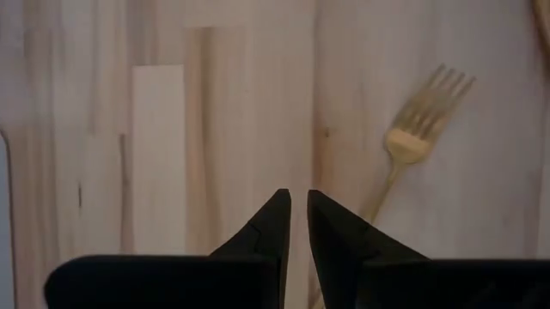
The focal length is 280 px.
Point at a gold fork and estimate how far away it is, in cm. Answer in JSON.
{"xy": [423, 117], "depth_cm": 17.7}
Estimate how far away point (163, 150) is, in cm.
20.7
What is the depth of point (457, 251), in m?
0.180
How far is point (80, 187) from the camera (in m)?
0.220
